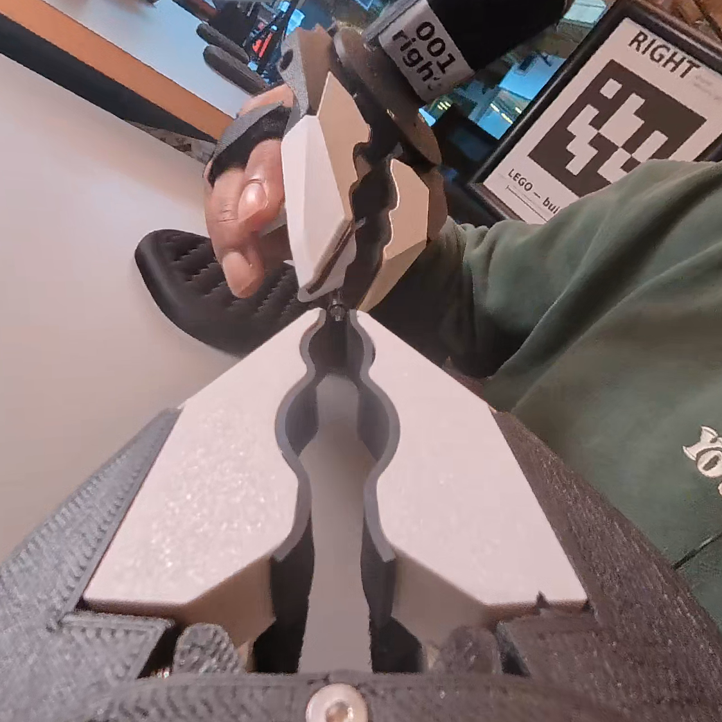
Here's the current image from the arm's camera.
1. Depth of point (237, 518) from the viewer?
Approx. 74 millimetres.
2. Is the small black pin near (336, 313) farther from the camera than point (378, 453), or is it the other way around?
The small black pin near (336, 313).
3. Compute the depth of point (459, 172) in camera coordinates.
Approx. 1221 millimetres.
4. Estimate the camera's range to point (421, 548).
Approx. 71 millimetres.
5. Of point (130, 37) and point (597, 519), which has the smaller depth?
Point (597, 519).
6. Report the depth value at point (264, 74).
Approx. 3472 millimetres.
7. Let me check the distance from point (421, 548) to the small black pin near (336, 313).
Approx. 76 millimetres.
